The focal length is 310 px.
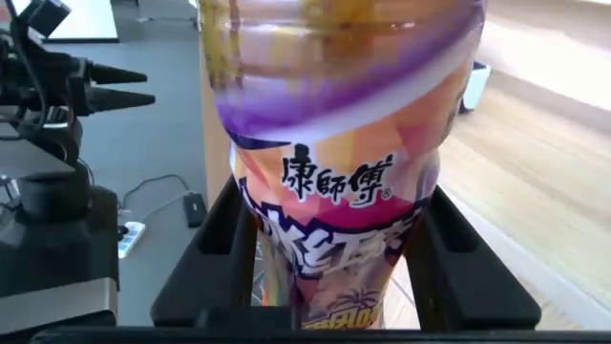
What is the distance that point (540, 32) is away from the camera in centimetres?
59.8

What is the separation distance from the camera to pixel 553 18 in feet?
1.889

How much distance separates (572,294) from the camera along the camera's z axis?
0.226 m

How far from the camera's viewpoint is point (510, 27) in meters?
0.642

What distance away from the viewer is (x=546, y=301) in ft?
0.720

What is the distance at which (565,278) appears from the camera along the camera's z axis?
0.777 ft

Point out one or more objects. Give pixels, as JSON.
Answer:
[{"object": "bottle", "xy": [333, 143]}]
